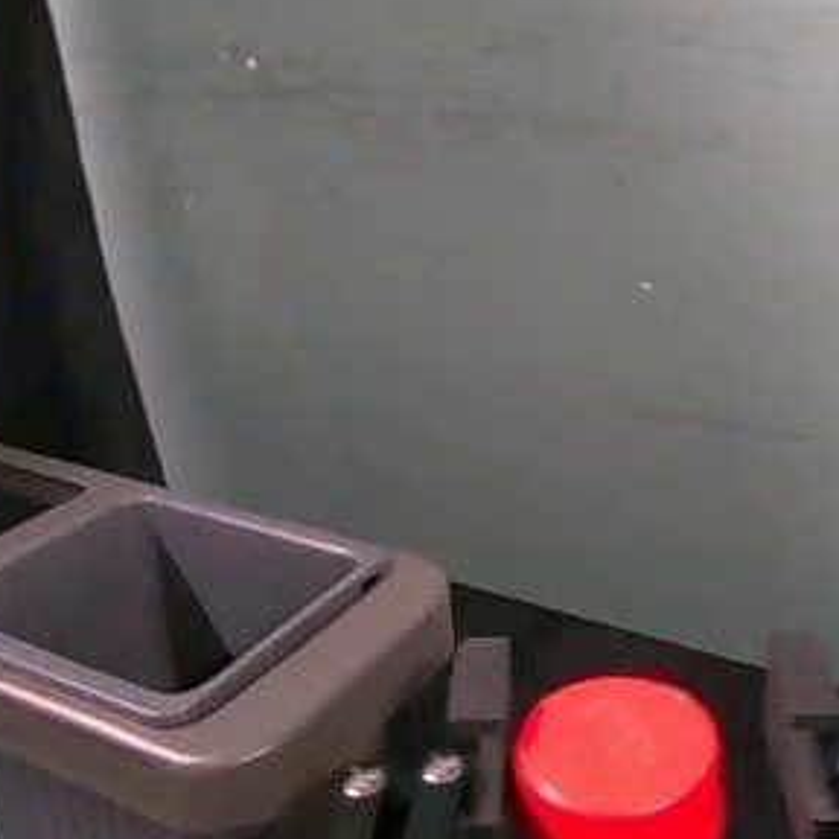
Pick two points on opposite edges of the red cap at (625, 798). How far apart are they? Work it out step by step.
Real size ≈ 2.6 cm
Endpoints: (513, 806), (725, 791)
Apparent size = √((725 - 513)² + (806 - 791)²) = 213 px
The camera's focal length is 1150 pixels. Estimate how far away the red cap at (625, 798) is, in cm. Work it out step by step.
Depth = focal length × real size / apparent size = 1150 × 2.6 / 213 = 14.0 cm
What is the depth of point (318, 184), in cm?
87.1
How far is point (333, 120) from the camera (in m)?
0.847
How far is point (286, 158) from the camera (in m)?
0.879
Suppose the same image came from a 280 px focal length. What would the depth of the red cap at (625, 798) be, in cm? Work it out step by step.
Depth = focal length × real size / apparent size = 280 × 2.6 / 213 = 3.4 cm
